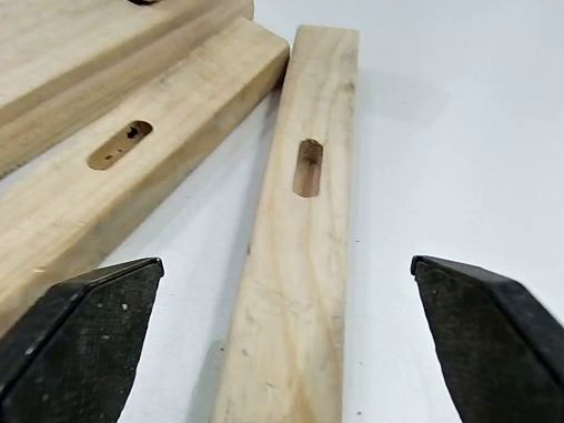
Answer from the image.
Estimate how far the spot at [329, 277] lies from the slotted leg at [295, 237] in the physical scene. Answer in cm. Roughly is fine.
2
Which is the far one, the spot at [81, 399] or the slotted leg at [295, 237]?
slotted leg at [295, 237]
how much behind the spot at [67, 231] is the spot at [0, 26]
Answer in cm. Roughly is fine.
4
